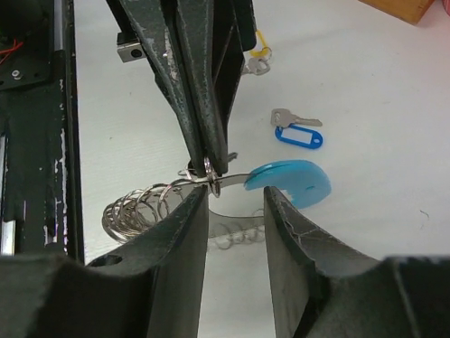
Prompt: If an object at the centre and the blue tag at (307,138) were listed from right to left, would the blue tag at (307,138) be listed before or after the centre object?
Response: before

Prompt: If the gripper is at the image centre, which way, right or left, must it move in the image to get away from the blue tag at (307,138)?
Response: left

